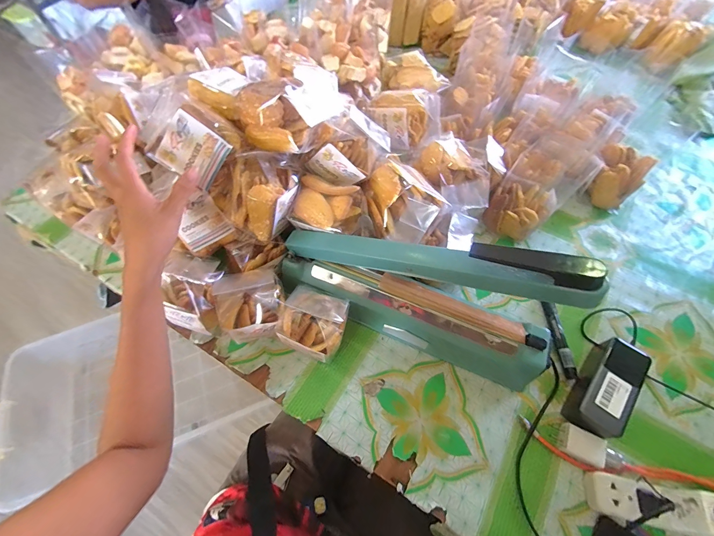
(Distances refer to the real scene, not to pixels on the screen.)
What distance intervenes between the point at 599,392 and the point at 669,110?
2.334 feet

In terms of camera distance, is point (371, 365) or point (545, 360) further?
point (371, 365)

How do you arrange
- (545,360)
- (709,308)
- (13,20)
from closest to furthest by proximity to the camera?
(545,360) → (709,308) → (13,20)

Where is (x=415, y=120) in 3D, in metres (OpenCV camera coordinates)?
(0.103, -0.258, 0.561)

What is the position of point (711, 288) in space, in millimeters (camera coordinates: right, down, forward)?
(604, 35, 543)

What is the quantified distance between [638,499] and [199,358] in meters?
1.140

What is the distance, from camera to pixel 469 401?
1.502ft

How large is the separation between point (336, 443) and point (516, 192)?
480 millimetres

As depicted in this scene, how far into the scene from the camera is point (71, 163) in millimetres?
444

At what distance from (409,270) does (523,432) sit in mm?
279

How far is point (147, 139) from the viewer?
1.369ft

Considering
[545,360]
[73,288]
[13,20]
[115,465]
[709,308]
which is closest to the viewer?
[115,465]

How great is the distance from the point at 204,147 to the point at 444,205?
316 mm

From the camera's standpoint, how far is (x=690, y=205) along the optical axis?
24.64 inches

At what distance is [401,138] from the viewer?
0.540 meters

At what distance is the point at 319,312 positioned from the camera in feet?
1.418

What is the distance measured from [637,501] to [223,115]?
72.1 cm

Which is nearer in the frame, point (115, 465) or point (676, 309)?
point (115, 465)

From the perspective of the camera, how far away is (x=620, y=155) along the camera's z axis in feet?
1.861

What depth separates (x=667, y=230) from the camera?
0.596 meters

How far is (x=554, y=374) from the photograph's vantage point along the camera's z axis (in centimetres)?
47.4

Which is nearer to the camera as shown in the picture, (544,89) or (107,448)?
(107,448)

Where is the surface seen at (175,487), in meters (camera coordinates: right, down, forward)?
(-0.525, 0.632, 0.921)
